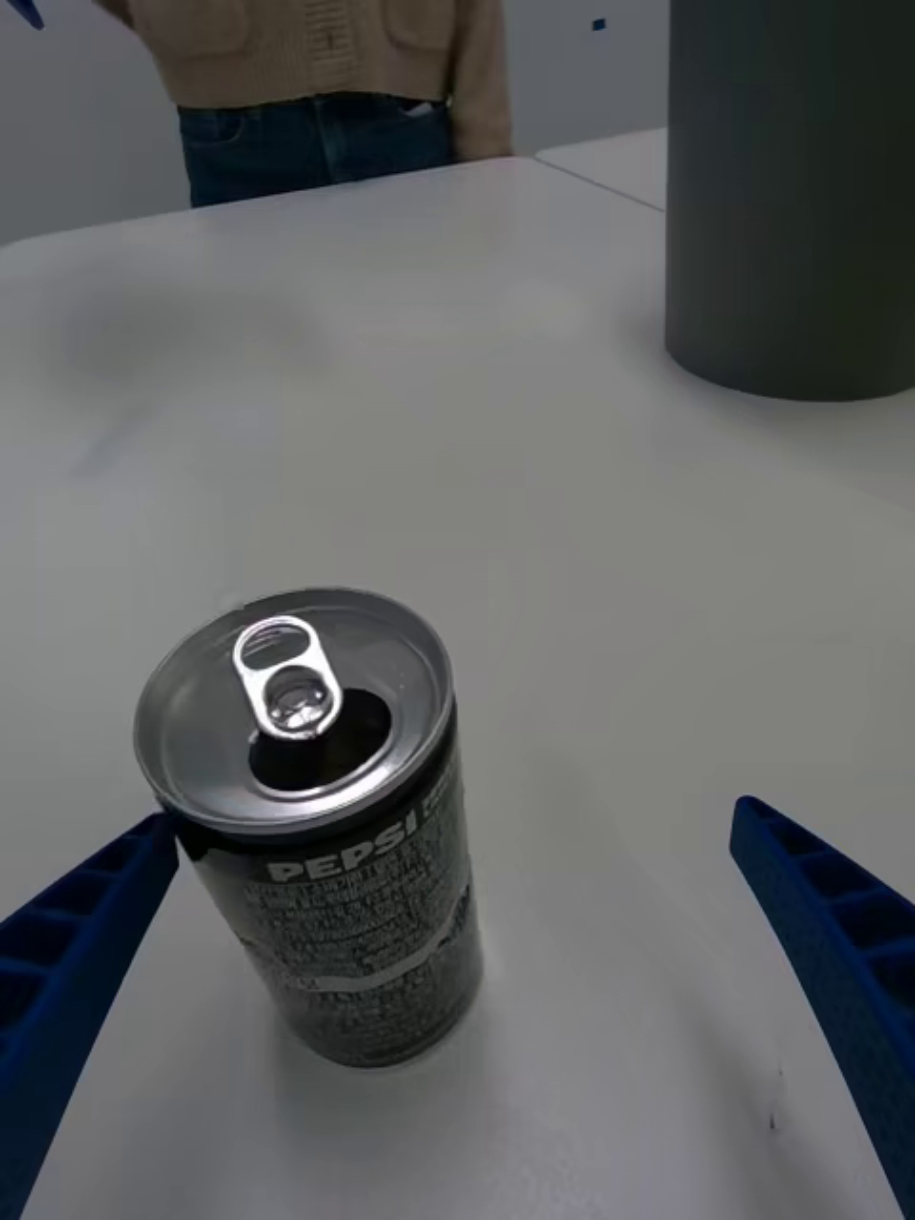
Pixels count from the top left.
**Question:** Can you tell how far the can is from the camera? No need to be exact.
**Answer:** 113 millimetres

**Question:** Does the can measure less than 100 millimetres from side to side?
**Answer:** yes

